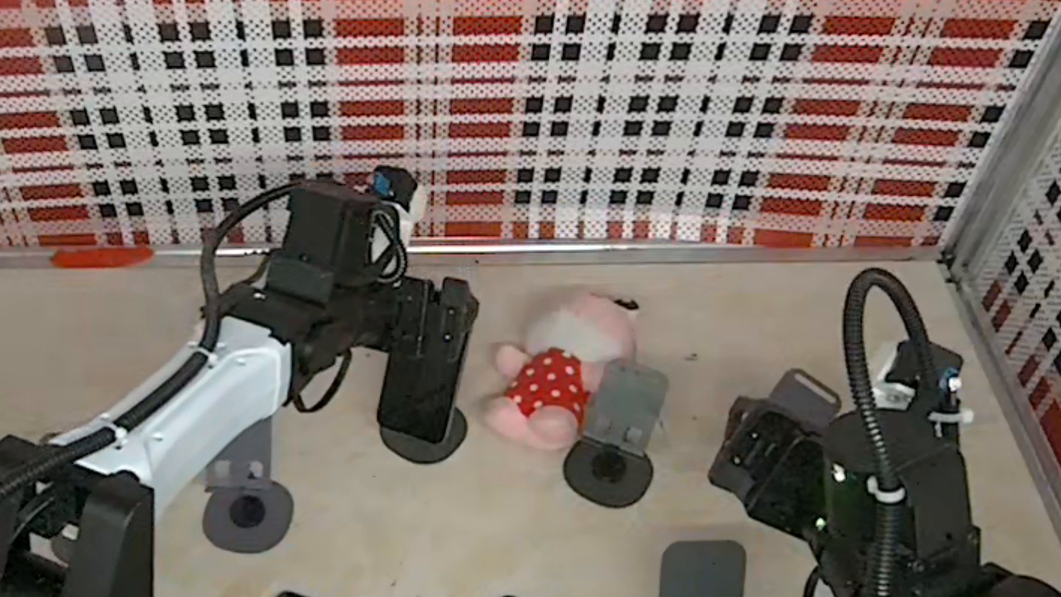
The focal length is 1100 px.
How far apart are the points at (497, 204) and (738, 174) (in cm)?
27.0
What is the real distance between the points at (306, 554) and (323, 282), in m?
0.323
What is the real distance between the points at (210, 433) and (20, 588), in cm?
13.6
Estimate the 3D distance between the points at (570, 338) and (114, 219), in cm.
54.2
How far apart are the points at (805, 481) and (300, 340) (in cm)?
33.2
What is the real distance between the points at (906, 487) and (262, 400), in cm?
37.3
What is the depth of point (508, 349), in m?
1.107
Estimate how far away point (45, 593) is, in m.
0.567
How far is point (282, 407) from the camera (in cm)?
72.4
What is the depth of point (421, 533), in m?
1.012
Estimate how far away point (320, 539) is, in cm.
101.4
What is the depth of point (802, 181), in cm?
122.1
